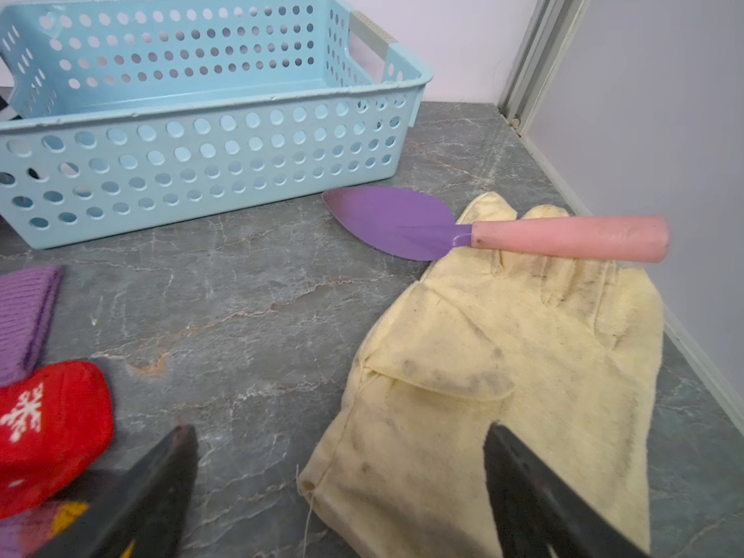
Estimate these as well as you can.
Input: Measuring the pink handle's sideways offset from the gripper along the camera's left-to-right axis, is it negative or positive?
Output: positive
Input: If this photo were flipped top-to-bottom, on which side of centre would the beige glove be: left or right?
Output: right
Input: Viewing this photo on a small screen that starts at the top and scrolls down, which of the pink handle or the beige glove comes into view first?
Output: the pink handle
